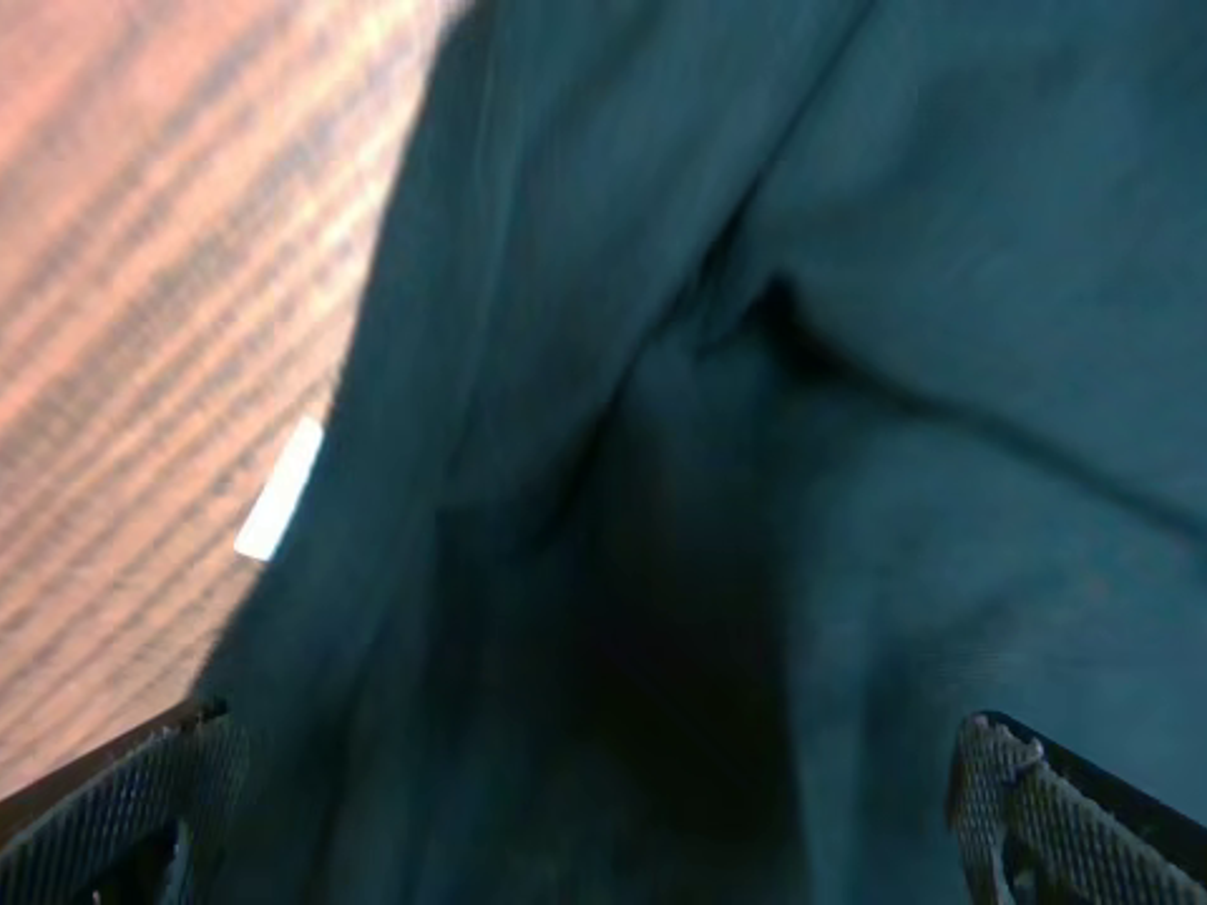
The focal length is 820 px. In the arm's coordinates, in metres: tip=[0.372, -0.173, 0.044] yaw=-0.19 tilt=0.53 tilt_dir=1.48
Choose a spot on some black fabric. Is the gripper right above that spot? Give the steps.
Black fabric: at (866, 418)
Going straight down, the gripper lands at: (609, 663)
Error right in the image ≈ 0.045 m
Error up in the image ≈ 0.044 m
Image right, in the arm's axes = (cos(yaw), sin(yaw)) = (cos(-0.19), sin(-0.19)) = (0.982, -0.189)
Image up, in the arm's axes = (-sin(yaw), cos(yaw)) = (0.189, 0.982)
Move = error right × image right + error up × image up = 0.045 × (0.982, -0.189) + 0.044 × (0.189, 0.982) = (0.053, 0.035) m
New position = tip + move = (0.372, -0.173) + (0.053, 0.035) = (0.425, -0.138) m
Length of the move = √(0.053² + 0.035²) = 0.064 m
Lined up (within 0.02 m)? 0.064 ≥ 0.02, so no
